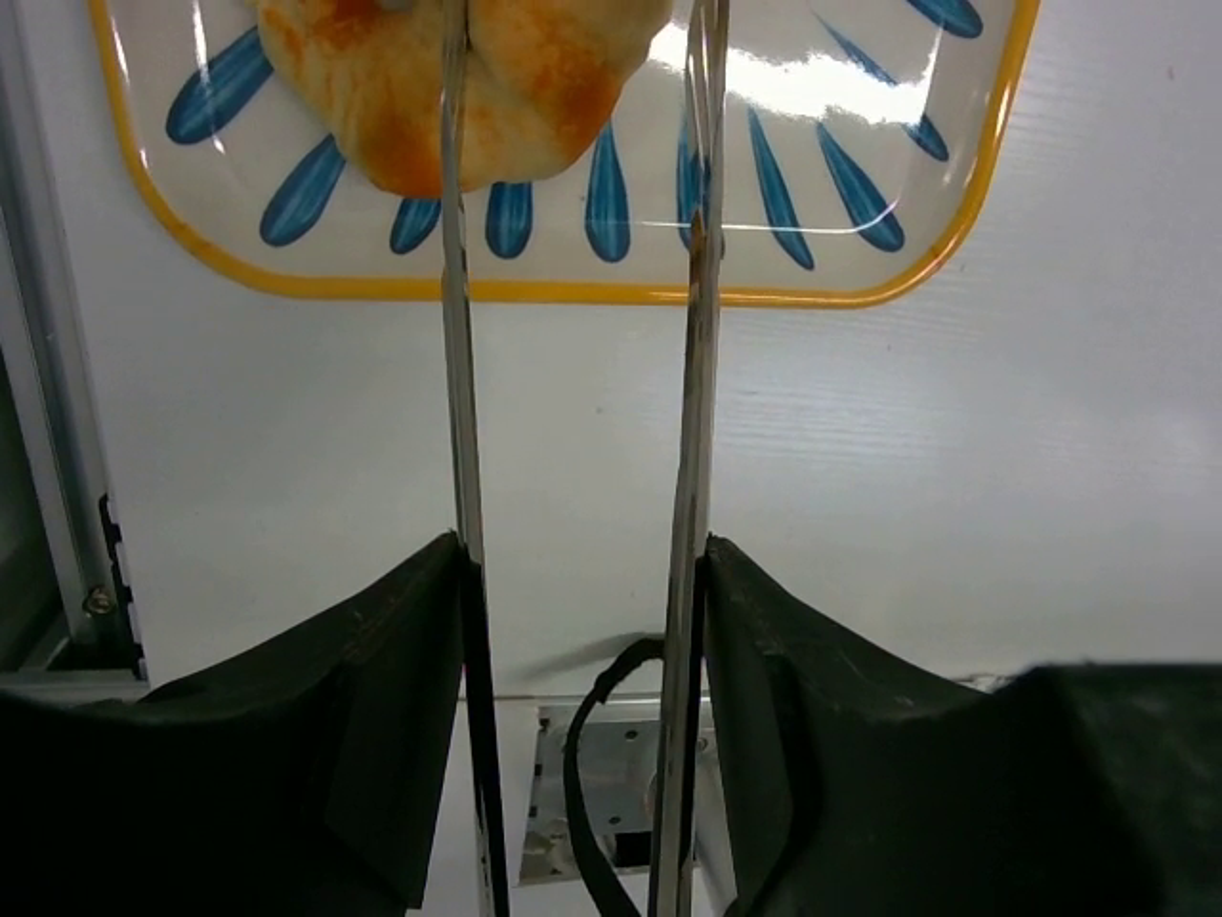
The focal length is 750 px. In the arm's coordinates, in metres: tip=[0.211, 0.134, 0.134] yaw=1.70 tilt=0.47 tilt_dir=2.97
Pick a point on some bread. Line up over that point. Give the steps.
Bread: pixel (548, 62)
Going straight down, the gripper lands at: (542, 362)
Gap right in the picture ≈ 0.003 m
Gap up in the picture ≈ 0.093 m
Picture right, in the arm's axes = (cos(yaw), sin(yaw)) = (cos(1.70), sin(1.70)) = (-0.129, 0.992)
Picture up, in the arm's axes = (-sin(yaw), cos(yaw)) = (-0.992, -0.129)
Move = gap right × picture right + gap up × picture up = 0.003 × (-0.129, 0.992) + 0.093 × (-0.992, -0.129) = (-0.093, -0.009) m
Goal = tip + move = (0.211, 0.134) + (-0.093, -0.009) = (0.118, 0.125) m
Distance to move = √((-0.093)² + (-0.009)²) = 0.093 m
Lined up already (within 0.02 m)? 0.093 ≥ 0.02, so no
